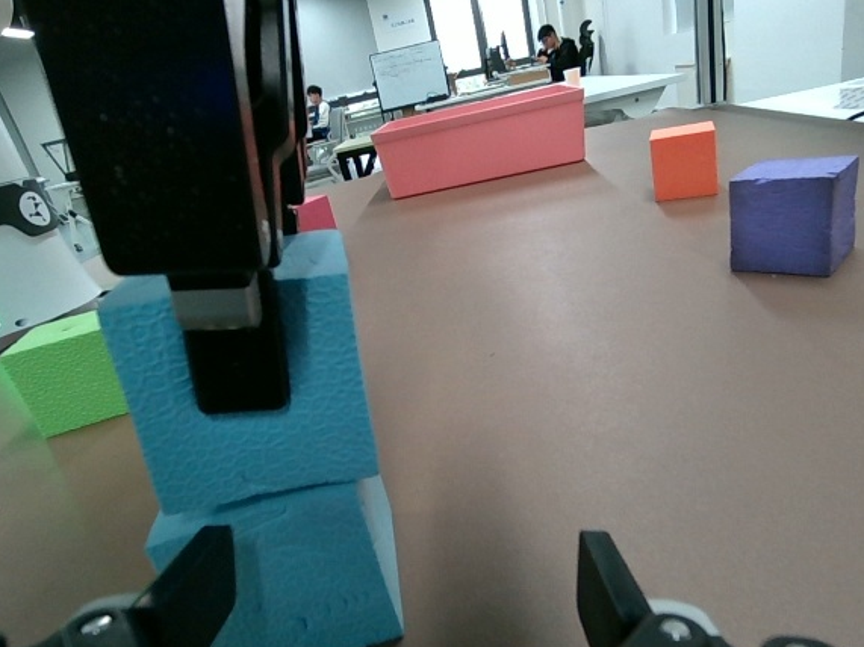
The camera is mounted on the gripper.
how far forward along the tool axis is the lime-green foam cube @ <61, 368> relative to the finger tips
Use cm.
20.3
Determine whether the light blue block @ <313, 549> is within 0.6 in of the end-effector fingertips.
no
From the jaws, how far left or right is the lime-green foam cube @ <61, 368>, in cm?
23.0 to the left
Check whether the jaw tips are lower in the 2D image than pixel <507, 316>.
yes
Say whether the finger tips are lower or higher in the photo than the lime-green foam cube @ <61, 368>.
lower
